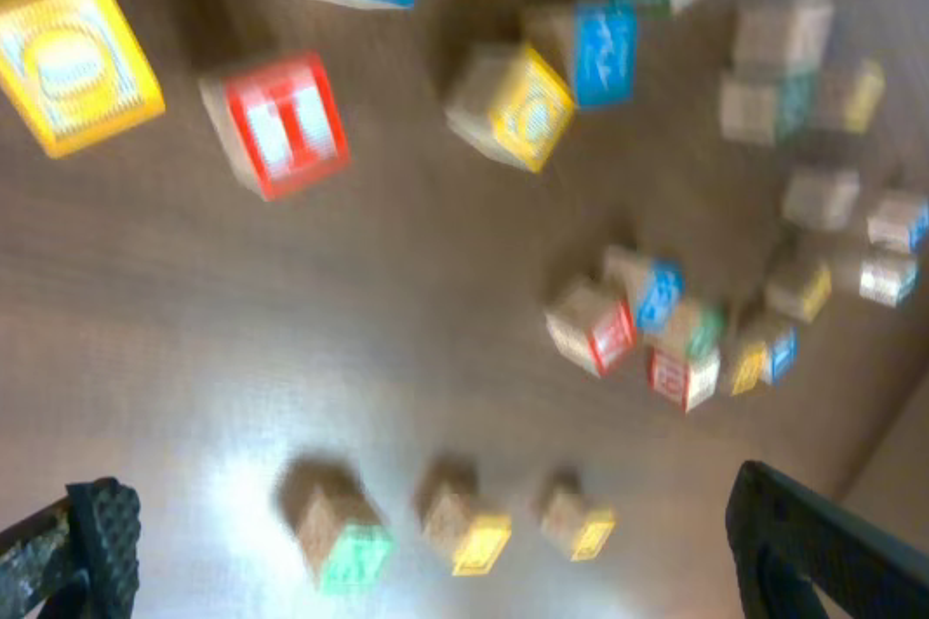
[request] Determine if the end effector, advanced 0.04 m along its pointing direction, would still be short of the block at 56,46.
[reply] Yes
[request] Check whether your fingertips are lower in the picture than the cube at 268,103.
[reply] Yes.
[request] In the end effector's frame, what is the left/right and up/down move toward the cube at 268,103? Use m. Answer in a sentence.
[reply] It's 0.038 m to the left and 0.055 m up in the gripper's frame.
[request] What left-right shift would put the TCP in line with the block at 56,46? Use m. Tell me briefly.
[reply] Close to 0.078 m to the left.
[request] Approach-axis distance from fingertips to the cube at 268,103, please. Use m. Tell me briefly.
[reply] Roughly 0.089 m ahead of the tips.
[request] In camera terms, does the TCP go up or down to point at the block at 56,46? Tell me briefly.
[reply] Up, in the image.
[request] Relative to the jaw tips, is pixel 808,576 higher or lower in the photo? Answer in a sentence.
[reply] Pixel 808,576 is lower in the photo.
